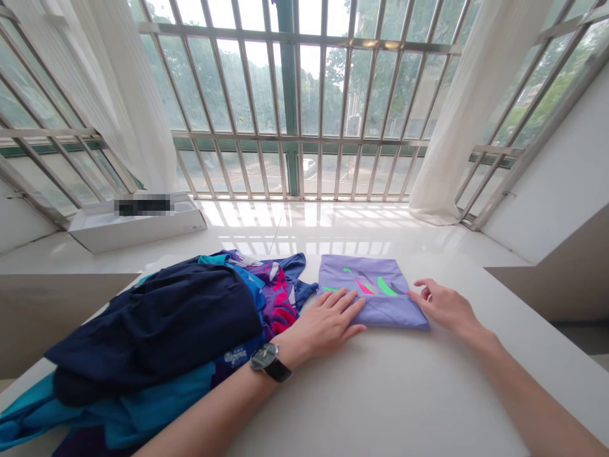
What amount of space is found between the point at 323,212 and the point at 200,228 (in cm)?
66.7

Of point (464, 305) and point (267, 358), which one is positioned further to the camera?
point (464, 305)

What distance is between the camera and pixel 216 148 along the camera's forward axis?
39.81 inches

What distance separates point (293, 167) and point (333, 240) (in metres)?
0.700

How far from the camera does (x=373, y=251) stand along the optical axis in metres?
1.465

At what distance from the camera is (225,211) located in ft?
4.284

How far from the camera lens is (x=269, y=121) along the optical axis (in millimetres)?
995

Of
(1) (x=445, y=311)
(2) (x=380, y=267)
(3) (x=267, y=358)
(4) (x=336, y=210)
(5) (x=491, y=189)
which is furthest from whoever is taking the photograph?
(4) (x=336, y=210)

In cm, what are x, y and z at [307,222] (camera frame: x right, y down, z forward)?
(2.7, -5.0, 133.5)

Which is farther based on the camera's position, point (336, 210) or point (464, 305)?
point (336, 210)

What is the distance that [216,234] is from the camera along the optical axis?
5.110 feet

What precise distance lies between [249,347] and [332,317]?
139 millimetres

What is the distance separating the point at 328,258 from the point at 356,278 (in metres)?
0.104

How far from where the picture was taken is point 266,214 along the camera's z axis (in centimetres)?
131.1

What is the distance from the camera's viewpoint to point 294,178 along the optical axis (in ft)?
3.802

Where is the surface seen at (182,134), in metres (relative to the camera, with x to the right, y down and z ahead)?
(-0.561, -0.577, 0.990)

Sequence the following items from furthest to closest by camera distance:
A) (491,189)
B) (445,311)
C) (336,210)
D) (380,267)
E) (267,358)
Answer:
(336,210)
(491,189)
(380,267)
(445,311)
(267,358)

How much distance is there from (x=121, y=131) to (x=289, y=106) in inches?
27.91

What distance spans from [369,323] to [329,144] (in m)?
1.016

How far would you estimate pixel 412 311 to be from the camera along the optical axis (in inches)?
14.43

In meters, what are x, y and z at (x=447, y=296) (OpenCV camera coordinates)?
(0.262, 0.165, 0.330)

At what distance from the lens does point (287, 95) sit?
0.873 metres

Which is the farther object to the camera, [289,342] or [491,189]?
[491,189]
